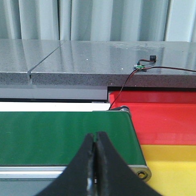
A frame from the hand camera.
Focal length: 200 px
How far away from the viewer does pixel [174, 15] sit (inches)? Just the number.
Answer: 44.8
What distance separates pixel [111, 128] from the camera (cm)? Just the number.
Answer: 35.5
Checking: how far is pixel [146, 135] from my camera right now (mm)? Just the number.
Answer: 453
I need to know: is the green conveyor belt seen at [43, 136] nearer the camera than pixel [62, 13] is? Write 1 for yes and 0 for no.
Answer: 1
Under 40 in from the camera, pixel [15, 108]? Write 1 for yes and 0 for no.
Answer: 1
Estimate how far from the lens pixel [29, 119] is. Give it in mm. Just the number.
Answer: 378
